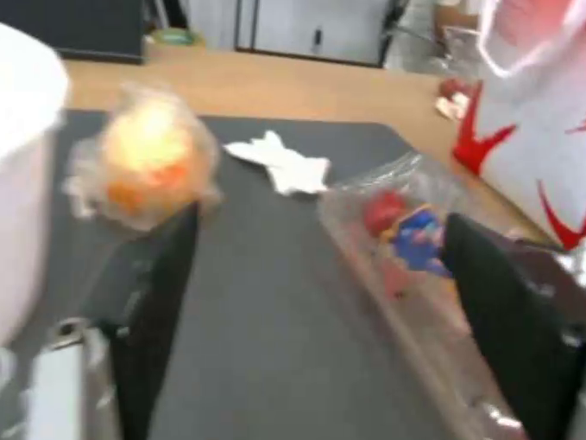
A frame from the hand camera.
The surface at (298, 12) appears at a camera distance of 3.122 m.
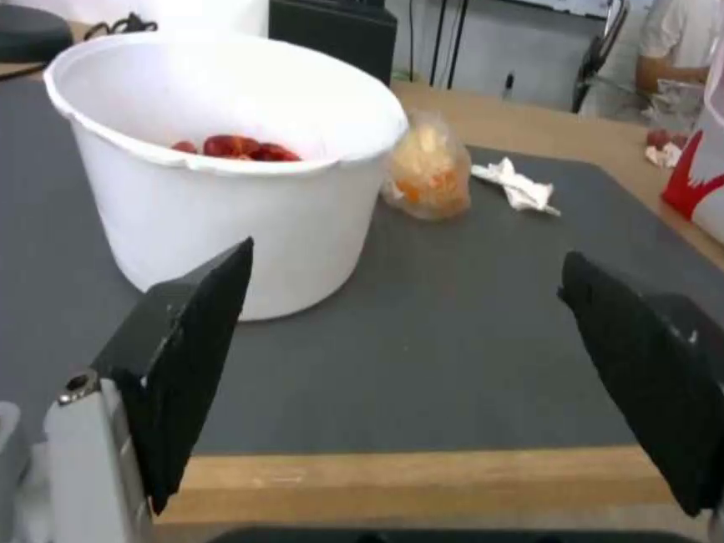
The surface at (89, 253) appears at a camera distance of 0.284 m.
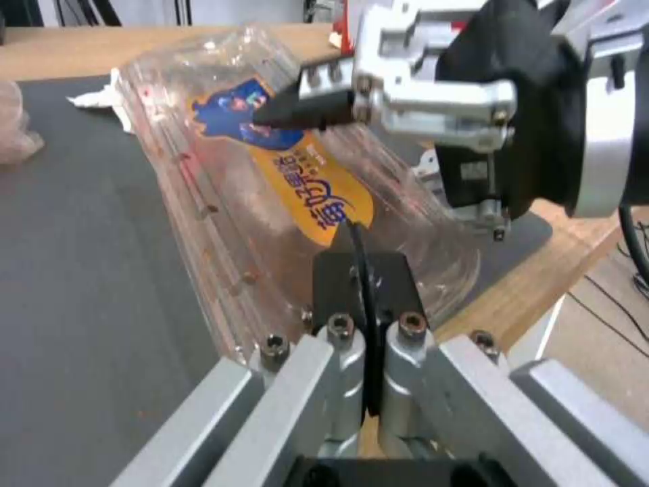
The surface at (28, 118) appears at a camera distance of 0.235 m.
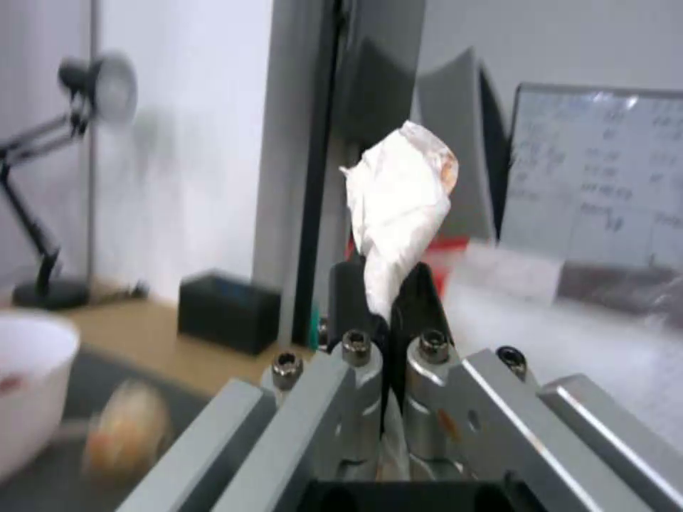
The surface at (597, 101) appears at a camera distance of 2.306 m.
